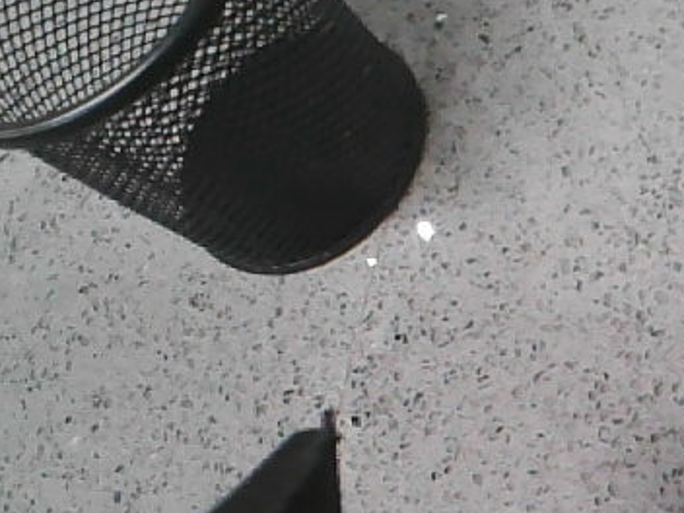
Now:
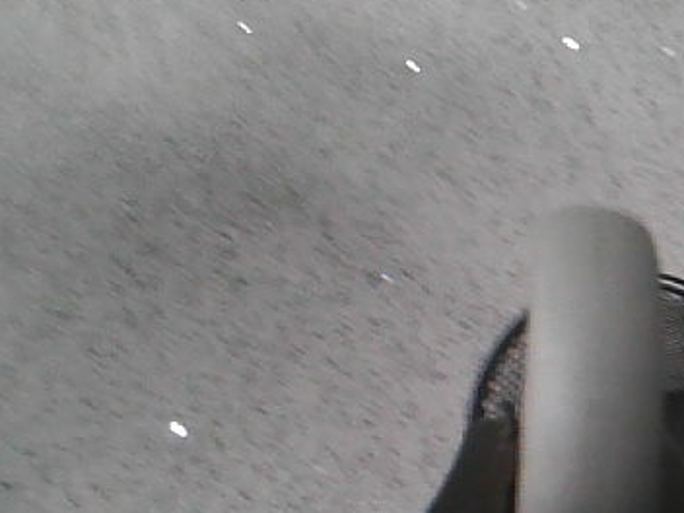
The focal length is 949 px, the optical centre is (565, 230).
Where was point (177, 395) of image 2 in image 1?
out of view
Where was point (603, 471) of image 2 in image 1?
moved
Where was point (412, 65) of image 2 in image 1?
out of view
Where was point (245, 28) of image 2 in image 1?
out of view
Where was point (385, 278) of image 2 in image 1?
out of view
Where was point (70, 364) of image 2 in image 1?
out of view
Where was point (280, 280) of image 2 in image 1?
out of view
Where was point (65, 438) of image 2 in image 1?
out of view
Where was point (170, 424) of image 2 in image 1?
out of view
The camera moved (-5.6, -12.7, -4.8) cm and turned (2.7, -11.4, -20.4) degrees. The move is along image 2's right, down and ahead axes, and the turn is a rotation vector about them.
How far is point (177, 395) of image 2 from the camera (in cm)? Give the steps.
Same point in image 1: out of view, so can't triangulate
Depth by eye ≈ 45.0 cm
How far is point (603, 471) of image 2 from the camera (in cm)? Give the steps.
Same point in image 1: it moved, so can't triangulate
Depth by eye ≈ 7.0 cm
